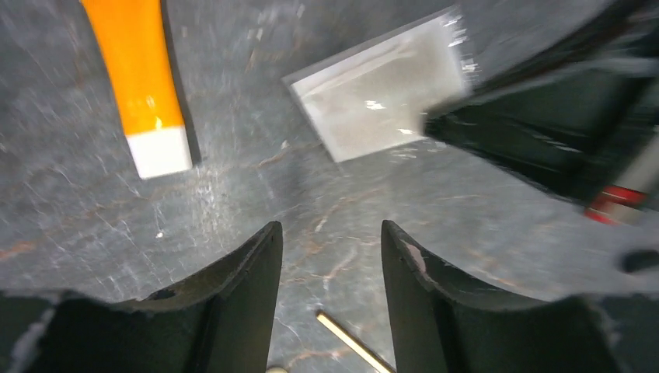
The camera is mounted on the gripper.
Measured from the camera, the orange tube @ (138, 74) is 20 centimeters away.
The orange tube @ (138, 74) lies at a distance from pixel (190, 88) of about 3 centimeters.
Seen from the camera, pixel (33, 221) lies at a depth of 22 centimeters.
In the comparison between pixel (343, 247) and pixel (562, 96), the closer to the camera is pixel (562, 96).
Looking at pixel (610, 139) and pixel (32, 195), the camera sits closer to pixel (610, 139).
